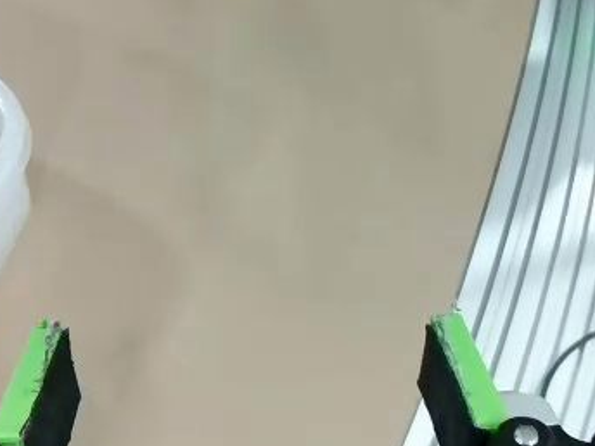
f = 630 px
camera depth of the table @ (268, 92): 18.0 in
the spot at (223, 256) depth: 16.1 in
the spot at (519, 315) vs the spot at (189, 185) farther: the spot at (519, 315)
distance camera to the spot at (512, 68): 20.0 in
